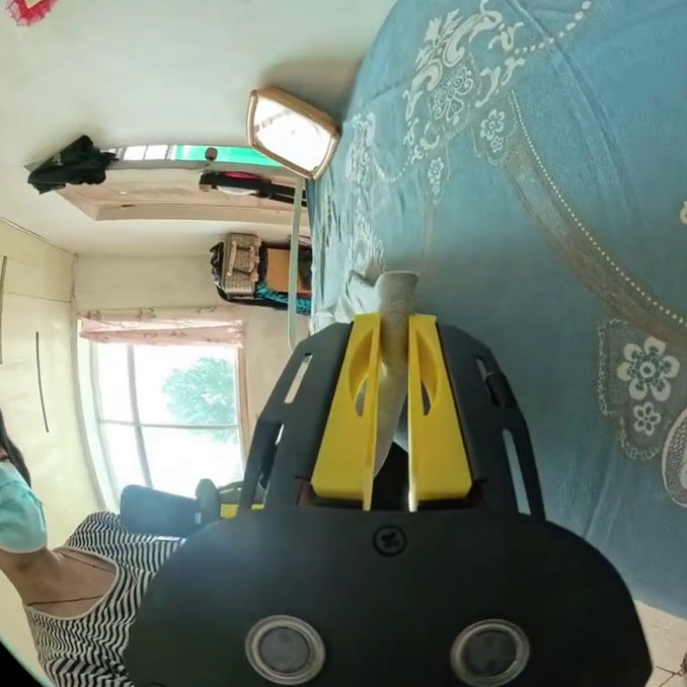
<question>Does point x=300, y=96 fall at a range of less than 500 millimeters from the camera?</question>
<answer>No</answer>
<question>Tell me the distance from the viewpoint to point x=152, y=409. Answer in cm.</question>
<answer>Maybe 323.6 centimeters.</answer>
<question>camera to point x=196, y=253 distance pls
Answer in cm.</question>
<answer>Depth: 298.2 centimeters.</answer>
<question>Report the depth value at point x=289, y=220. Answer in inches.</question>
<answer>I'd say 87.8 inches.</answer>
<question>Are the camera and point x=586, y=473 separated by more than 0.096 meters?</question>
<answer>Yes</answer>
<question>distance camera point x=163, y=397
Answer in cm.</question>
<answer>The camera is 326.6 centimeters from point x=163, y=397.</answer>
